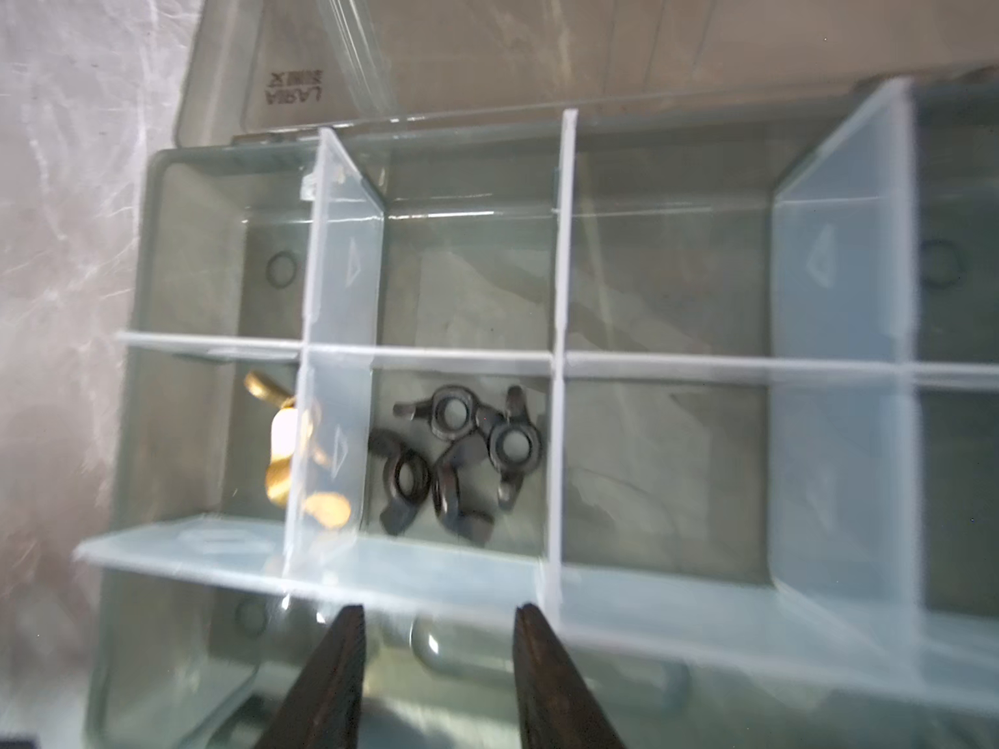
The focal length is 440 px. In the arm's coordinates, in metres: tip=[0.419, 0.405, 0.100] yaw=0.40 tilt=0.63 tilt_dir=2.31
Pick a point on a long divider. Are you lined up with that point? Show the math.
Long divider: at (437, 580)
Where the gripper would land, going straight down: (456, 589)
Offset right in the image ≈ -0.008 m
Offset up in the image ≈ -0.001 m
Image right, in the arm's axes = (cos(yaw), sin(yaw)) = (cos(0.40), sin(0.40)) = (0.921, 0.389)
Image up, in the arm's axes = (-sin(yaw), cos(yaw)) = (-0.389, 0.921)
Move = offset right × image right + offset up × image up = -0.008 × (0.921, 0.389) + (-0.001) × (-0.389, 0.921) = (-0.007, -0.004) m
Goal = tip + move = (0.419, 0.405) + (-0.007, -0.004) = (0.412, 0.401) m
Length of the move = √((-0.007)² + (-0.004)²) = 0.008 m
Lined up (within 0.02 m)? 0.008 < 0.02, so yes
